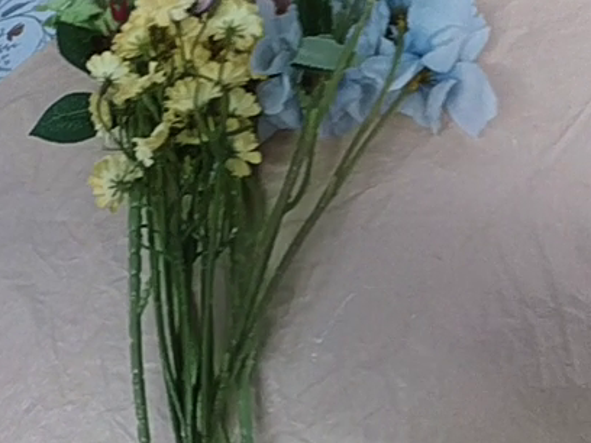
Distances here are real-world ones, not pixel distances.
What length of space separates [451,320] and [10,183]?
0.23 meters

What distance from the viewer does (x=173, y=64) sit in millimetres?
184

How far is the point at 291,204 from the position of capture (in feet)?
0.65

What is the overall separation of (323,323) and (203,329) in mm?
47

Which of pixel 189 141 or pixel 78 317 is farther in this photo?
pixel 78 317

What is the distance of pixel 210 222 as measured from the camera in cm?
18.4

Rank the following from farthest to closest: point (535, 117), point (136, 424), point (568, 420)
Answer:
point (535, 117) > point (136, 424) > point (568, 420)

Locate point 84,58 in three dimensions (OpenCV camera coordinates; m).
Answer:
(-0.102, -0.080, 0.217)

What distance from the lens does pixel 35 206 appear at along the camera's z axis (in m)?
0.23

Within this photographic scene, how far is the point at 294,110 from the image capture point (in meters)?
0.21

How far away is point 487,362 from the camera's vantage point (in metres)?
0.18

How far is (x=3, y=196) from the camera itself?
23.7 cm

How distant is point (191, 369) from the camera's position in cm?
17.2

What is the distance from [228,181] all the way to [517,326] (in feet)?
0.42

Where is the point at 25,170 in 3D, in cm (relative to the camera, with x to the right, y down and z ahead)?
(-14.7, -3.0, 24.1)

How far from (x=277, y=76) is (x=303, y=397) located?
0.424ft

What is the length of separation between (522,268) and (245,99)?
0.13 metres

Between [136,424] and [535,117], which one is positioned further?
[535,117]

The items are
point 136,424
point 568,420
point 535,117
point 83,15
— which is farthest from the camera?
point 83,15

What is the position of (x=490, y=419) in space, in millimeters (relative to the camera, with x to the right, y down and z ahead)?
(75, 75, 169)

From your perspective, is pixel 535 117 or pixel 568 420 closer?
pixel 568 420

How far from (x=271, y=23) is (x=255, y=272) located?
0.341 ft

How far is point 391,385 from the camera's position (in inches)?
7.01
